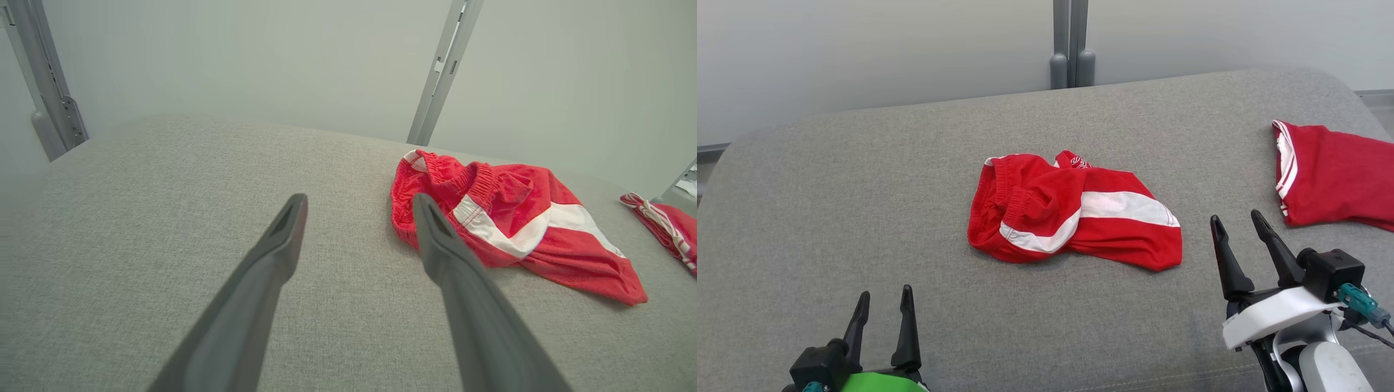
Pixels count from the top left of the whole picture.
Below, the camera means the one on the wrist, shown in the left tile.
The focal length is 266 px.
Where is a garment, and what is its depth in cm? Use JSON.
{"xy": [507, 222], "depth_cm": 25.3}
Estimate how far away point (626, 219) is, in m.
0.43
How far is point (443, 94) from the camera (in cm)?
75.9
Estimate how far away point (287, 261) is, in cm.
8.2
